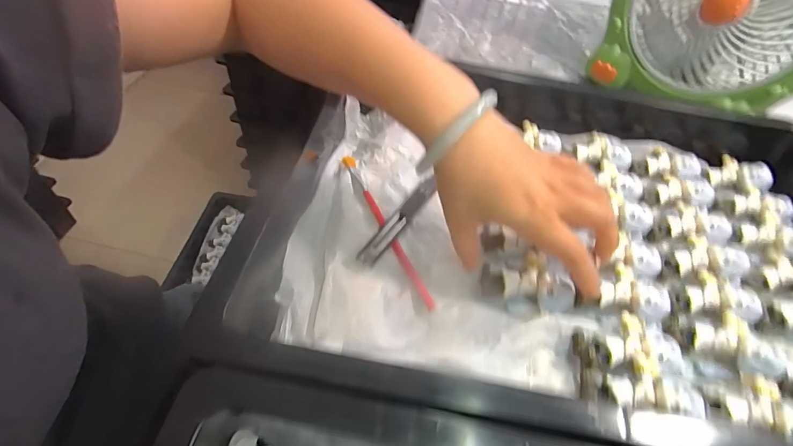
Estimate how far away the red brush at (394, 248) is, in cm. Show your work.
Edges: (345, 155), (432, 310)
True span across the line of sight ≈ 14.3 cm
Span in pixels = sqrt((432 - 345)^2 + (310 - 155)^2) = 178 px
Focal length ≈ 400 px
Depth = focal length * true span / span in pixels = 400 * 14.3 / 178 = 32.1 cm
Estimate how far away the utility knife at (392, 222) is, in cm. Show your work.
Edges: (435, 179), (362, 263)
True span across the line of sight ≈ 8.9 cm
Span in pixels = sqrt((435 - 362)^2 + (263 - 179)^2) = 111 px
Depth = focal length * true span / span in pixels = 400 * 8.9 / 111 = 32.1 cm
